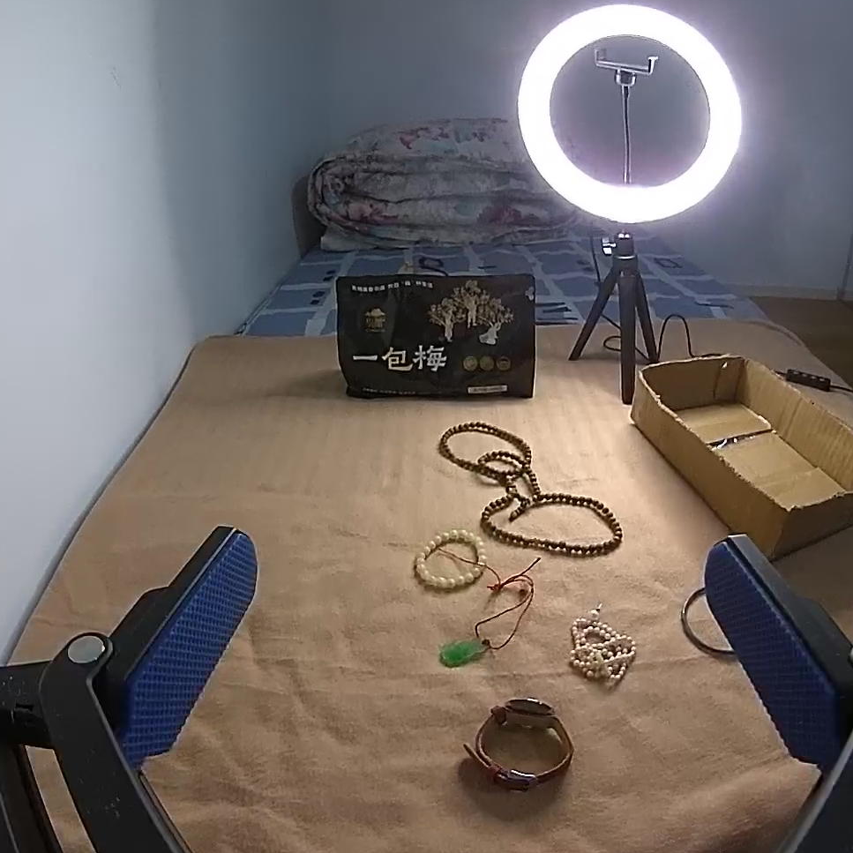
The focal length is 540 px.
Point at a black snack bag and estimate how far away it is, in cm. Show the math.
Location: (411, 336)
Opposite edges: (337, 334), (534, 335)
Apparent size = √((534 - 337)² + (335 - 334)²) = 197 px
Real size ≈ 23.6 cm
Depth = focal length · real size / apparent size = 540 · 23.6 / 197 = 64.7 cm
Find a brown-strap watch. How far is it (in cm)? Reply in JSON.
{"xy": [524, 714], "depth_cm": 28.5}
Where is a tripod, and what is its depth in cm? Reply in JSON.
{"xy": [622, 280], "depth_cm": 64.7}
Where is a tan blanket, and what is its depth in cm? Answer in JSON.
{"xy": [318, 778], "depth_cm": 25.2}
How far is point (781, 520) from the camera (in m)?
0.37
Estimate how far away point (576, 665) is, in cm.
33.0
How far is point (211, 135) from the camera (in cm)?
75.8
